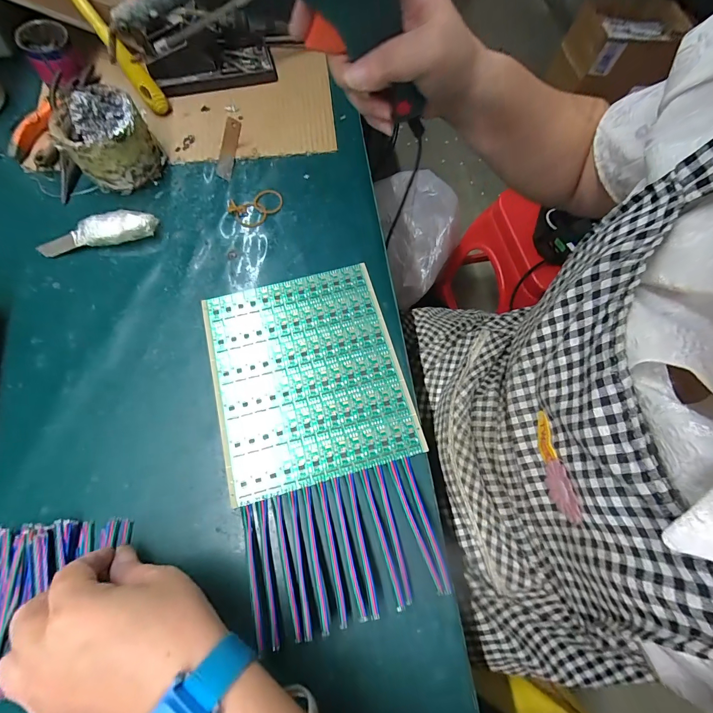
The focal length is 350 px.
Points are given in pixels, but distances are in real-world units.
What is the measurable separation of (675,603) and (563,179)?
0.358 m

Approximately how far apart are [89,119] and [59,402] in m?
0.271

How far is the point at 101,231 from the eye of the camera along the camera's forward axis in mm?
354

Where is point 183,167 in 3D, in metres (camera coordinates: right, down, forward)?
(-0.198, -0.216, 0.405)

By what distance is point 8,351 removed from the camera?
327 mm

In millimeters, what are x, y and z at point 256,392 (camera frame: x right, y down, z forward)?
(-89, 32, 314)

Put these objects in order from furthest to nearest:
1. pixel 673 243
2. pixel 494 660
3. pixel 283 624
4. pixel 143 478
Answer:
1. pixel 494 660
2. pixel 143 478
3. pixel 283 624
4. pixel 673 243

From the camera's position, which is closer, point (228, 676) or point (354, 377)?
point (228, 676)

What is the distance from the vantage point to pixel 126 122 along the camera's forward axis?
0.348 meters

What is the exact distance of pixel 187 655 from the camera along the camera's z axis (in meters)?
0.182

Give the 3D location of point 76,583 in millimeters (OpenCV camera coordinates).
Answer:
(-158, 128, 201)

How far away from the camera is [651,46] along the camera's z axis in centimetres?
138.1

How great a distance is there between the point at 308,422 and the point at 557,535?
20.2 centimetres

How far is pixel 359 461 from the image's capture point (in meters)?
0.293

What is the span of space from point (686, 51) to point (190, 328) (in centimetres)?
41.2

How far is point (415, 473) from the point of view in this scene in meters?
0.290

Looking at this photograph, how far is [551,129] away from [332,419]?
13.18 inches

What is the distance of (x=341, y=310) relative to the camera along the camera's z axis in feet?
1.127

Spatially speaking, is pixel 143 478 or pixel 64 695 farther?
pixel 143 478

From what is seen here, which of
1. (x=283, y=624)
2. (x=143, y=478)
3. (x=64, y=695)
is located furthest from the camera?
(x=143, y=478)

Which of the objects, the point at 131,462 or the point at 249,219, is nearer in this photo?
the point at 131,462

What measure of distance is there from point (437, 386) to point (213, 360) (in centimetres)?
24.7

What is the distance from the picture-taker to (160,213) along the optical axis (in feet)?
1.259
